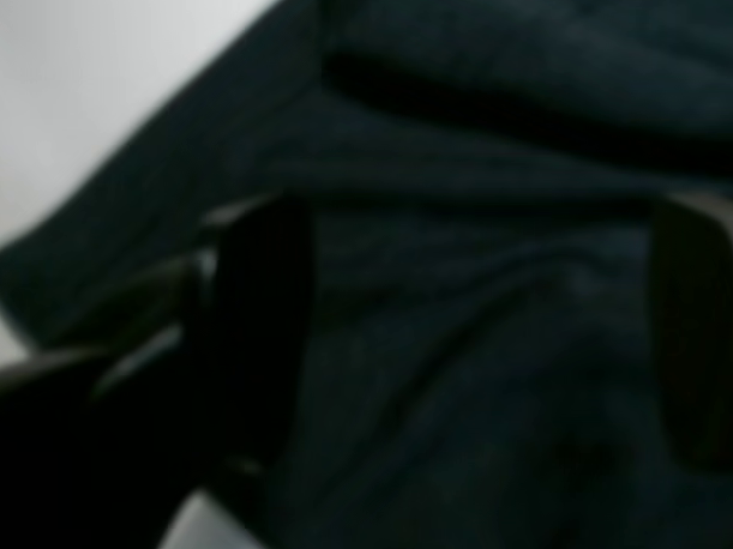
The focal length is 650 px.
[INFO] point (432, 538) z distance from camera: 14.8 centimeters
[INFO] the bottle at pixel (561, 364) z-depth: not in view
[INFO] t-shirt (x, y): (667, 79)
[INFO] camera range to point (643, 394): 14.4 centimeters
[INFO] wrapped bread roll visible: no
